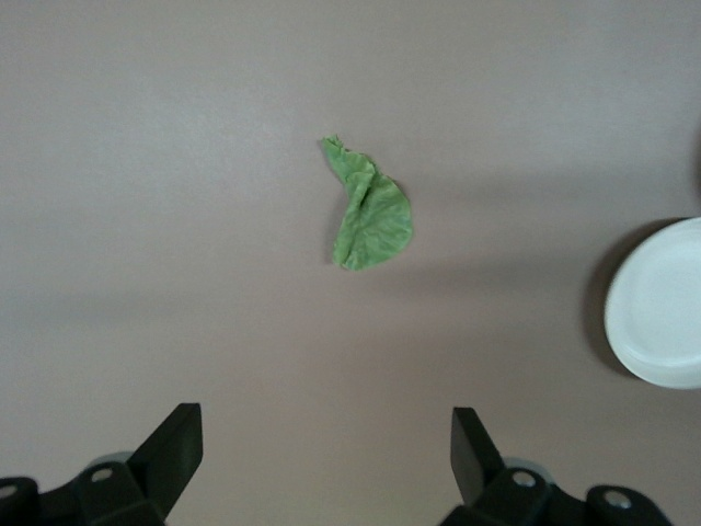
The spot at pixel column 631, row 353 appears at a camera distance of 49.0cm.
